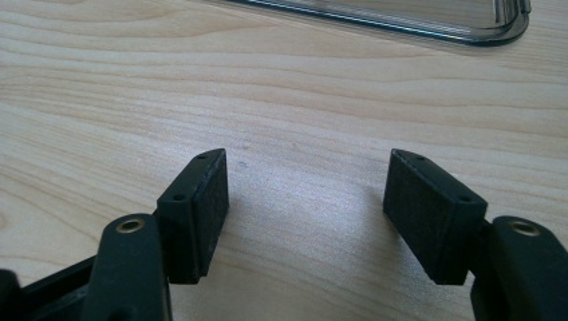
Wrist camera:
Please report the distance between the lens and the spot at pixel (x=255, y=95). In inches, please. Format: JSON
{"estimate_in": 5.2}
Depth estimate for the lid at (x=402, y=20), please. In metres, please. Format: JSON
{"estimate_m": 0.156}
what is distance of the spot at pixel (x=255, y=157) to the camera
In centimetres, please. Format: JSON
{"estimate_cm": 11.6}
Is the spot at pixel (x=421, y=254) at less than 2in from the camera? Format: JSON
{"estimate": false}
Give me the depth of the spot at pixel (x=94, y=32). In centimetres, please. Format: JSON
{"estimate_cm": 15.3}
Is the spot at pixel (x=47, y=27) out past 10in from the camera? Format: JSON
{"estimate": false}
